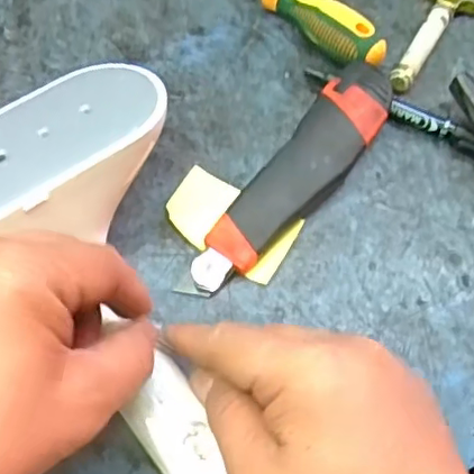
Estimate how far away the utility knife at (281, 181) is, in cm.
36.3
